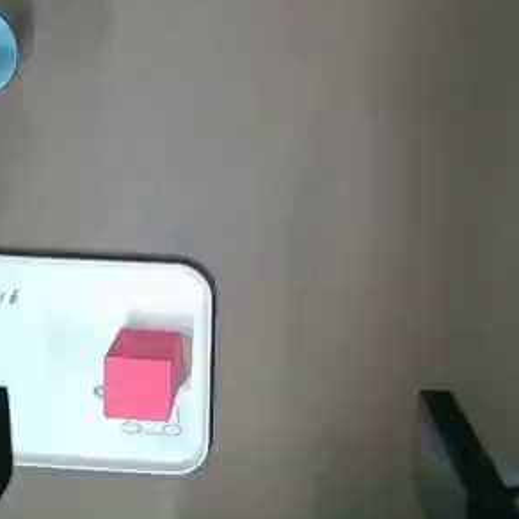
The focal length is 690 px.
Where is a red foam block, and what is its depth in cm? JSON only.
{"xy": [146, 370], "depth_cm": 61.0}
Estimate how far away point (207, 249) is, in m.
0.653
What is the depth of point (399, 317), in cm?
65.8
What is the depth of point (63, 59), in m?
0.624
